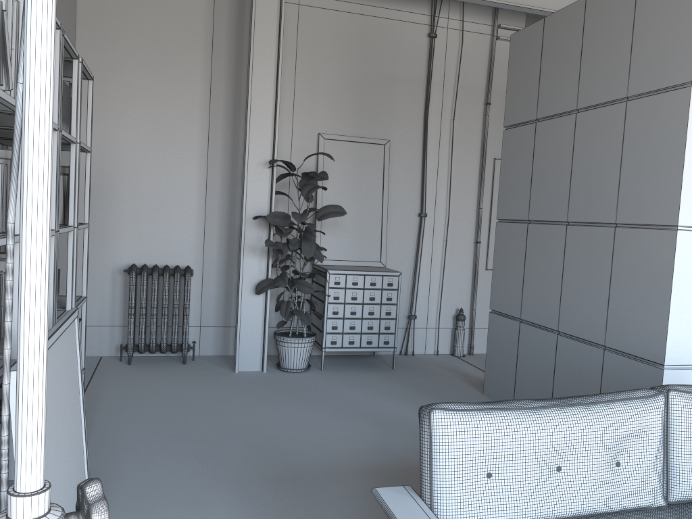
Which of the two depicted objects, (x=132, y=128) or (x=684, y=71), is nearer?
(x=684, y=71)

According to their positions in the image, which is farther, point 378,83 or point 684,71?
point 378,83

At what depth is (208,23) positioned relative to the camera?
6099mm

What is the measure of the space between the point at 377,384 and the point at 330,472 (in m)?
2.03

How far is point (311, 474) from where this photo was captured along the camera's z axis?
11.9ft

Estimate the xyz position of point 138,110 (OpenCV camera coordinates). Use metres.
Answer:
(-2.07, -1.49, 5.99)

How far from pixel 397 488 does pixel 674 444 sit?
44.6 inches

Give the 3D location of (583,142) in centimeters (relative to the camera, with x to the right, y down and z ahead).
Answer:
(170, -84, 429)

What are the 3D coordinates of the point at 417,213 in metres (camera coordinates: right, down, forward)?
(0.82, -0.52, 6.90)

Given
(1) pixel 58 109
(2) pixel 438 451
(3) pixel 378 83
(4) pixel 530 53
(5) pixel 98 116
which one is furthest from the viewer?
(3) pixel 378 83

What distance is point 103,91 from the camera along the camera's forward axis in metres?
5.88

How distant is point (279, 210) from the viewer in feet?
21.2

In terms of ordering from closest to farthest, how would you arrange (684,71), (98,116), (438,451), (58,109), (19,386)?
1. (19,386)
2. (438,451)
3. (58,109)
4. (684,71)
5. (98,116)

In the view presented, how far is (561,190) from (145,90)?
13.4ft

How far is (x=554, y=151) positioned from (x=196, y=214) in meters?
3.56

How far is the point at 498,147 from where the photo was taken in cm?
711

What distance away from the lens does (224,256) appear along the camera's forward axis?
6335 millimetres

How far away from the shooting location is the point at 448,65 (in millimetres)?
6850

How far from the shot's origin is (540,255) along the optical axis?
4.74 metres

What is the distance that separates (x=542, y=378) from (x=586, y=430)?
2557 millimetres

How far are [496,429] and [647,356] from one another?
2018 millimetres

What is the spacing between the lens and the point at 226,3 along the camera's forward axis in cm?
613

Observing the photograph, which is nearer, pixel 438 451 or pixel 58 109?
pixel 438 451
